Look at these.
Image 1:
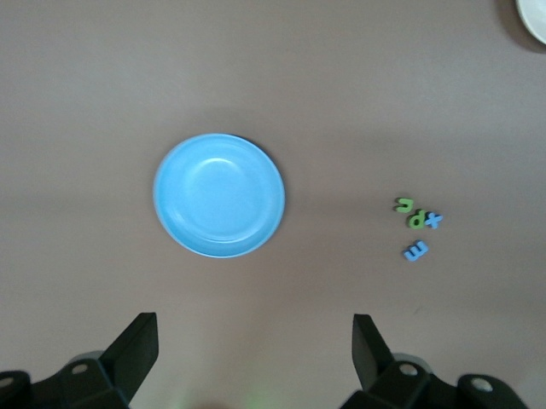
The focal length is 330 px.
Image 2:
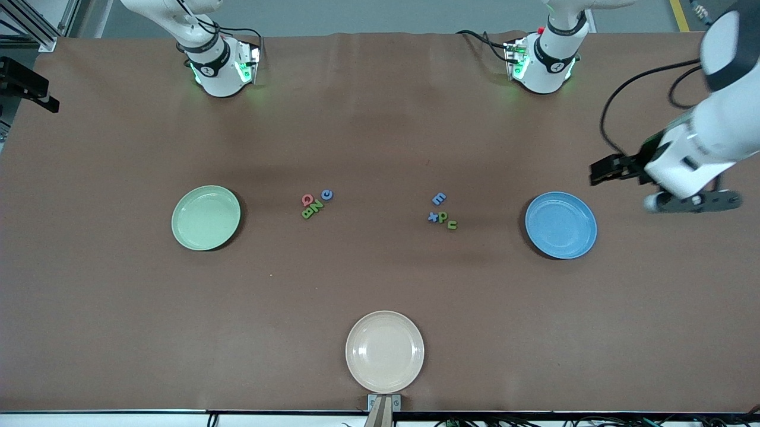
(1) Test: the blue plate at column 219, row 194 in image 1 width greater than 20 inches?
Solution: no
